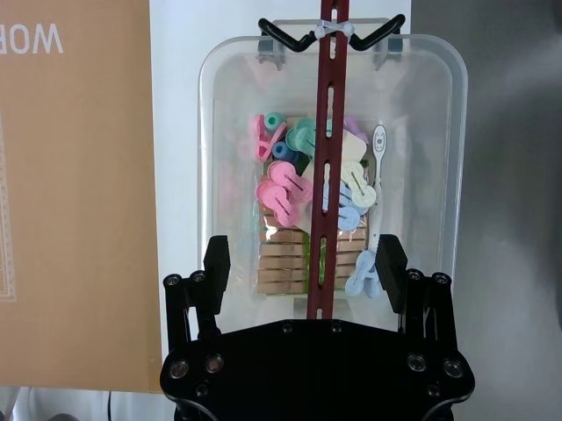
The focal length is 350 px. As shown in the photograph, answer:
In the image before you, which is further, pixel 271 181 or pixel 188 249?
pixel 188 249

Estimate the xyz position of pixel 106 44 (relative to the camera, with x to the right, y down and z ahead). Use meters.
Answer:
(-0.226, -0.219, 0.447)

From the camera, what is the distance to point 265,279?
1.262 ft

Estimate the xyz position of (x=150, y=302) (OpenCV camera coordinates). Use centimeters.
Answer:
(-18.1, 12.8, 48.2)

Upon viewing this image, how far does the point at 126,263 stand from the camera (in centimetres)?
47.8

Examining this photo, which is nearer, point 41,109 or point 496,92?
point 41,109

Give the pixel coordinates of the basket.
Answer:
(238, 131)

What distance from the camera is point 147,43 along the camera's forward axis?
44.1 centimetres

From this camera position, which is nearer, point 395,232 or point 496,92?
point 395,232

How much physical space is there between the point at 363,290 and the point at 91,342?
0.40 m

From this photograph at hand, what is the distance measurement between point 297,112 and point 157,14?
8.49 inches

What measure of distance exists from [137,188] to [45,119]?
15.8cm

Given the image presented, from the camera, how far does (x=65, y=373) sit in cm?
50.7

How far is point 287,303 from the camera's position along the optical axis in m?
0.39

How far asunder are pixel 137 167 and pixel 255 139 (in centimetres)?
18.3

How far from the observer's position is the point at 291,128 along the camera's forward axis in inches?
14.52

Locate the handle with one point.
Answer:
(327, 175)

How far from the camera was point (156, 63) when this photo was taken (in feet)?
1.38

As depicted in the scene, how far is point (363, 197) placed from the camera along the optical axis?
14.47 inches
